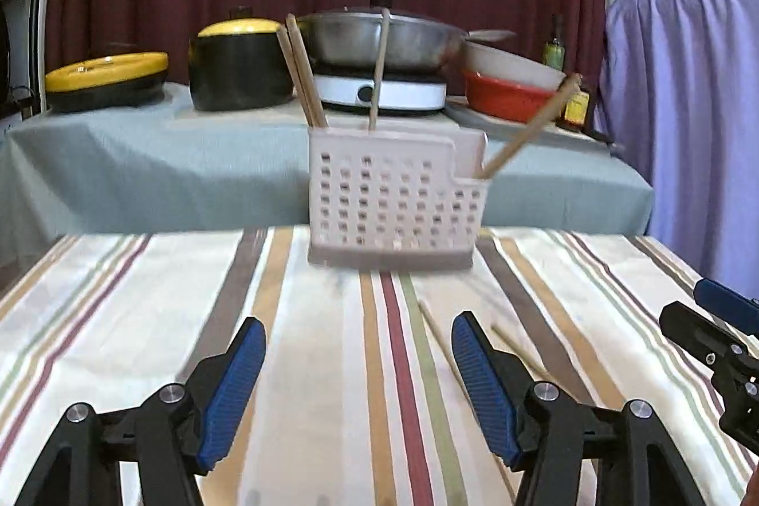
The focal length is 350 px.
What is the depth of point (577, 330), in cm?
29.2
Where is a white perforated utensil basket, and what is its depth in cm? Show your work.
Location: (398, 199)
Edges: (309, 198), (486, 198)
Size in the image = 486 - 309 = 177 px
True size ≈ 18.2 cm
Distance = focal length * true size / size in the image = 350 * 18.2 / 177 = 36.0 cm
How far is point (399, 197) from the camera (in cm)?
34.1
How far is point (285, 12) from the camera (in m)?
0.850
